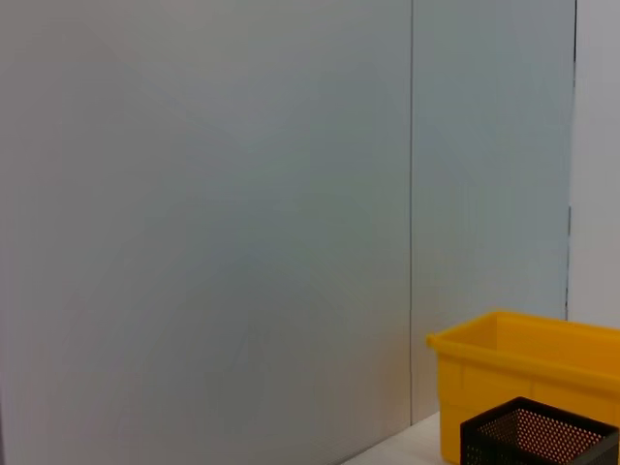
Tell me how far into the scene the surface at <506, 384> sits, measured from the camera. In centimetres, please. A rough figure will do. 50
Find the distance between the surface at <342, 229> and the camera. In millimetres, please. 537
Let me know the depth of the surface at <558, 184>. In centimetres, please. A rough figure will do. 86
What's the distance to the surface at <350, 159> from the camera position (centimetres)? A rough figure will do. 54
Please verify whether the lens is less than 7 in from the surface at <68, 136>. no
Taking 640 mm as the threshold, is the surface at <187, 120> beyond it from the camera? no
